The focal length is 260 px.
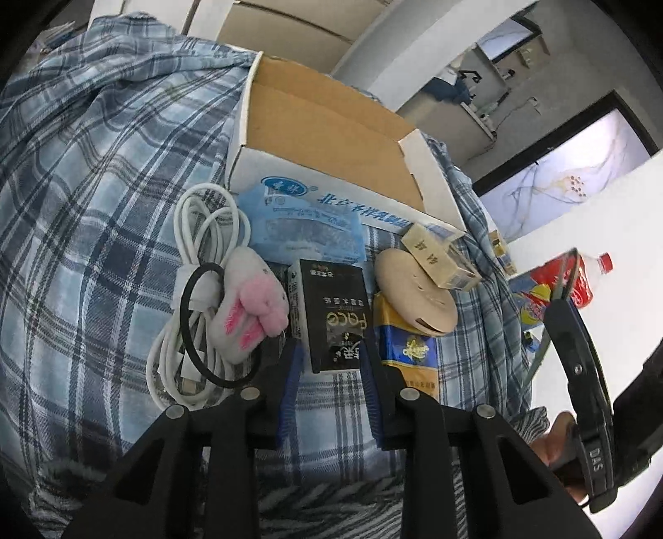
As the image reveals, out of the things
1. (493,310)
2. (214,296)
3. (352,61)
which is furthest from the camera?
(352,61)

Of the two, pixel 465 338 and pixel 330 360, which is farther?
pixel 465 338

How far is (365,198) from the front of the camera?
17.4 centimetres

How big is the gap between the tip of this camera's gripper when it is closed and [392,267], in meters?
0.073

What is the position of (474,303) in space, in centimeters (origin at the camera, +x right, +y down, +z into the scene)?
(17.7, 2.9, 28.0)

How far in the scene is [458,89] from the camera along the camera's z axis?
0.971 meters

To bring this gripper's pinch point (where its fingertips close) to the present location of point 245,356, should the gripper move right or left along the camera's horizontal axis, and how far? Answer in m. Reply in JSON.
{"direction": "left", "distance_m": 0.038}

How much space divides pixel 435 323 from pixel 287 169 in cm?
13.5

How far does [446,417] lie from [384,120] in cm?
33.4

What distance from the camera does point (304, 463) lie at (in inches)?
4.53

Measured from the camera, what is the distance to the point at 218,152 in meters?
0.158

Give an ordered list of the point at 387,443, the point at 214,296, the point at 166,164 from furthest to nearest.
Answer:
the point at 166,164
the point at 214,296
the point at 387,443

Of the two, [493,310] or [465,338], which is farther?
[493,310]

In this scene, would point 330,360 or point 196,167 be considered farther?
point 196,167

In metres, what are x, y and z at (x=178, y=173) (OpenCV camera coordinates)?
(-0.101, -0.070, 0.136)

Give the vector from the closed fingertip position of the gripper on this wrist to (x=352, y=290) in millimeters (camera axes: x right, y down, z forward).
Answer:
(12, -28, 15)

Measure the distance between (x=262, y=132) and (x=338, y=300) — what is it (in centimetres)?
16.0

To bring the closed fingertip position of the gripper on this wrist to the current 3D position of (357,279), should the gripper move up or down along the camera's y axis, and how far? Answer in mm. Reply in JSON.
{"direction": "up", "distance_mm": 35}

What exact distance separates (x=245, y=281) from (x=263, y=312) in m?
0.016

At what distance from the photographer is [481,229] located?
29.6 centimetres

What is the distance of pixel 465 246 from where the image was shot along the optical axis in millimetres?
315

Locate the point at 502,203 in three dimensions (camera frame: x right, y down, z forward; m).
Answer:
(1.329, -0.595, 1.599)

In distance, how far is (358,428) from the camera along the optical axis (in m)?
0.140

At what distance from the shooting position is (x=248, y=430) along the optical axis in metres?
0.061

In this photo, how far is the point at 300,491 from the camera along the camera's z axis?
9.7 cm

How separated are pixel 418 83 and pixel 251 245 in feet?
4.636

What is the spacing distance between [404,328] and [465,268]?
0.285ft
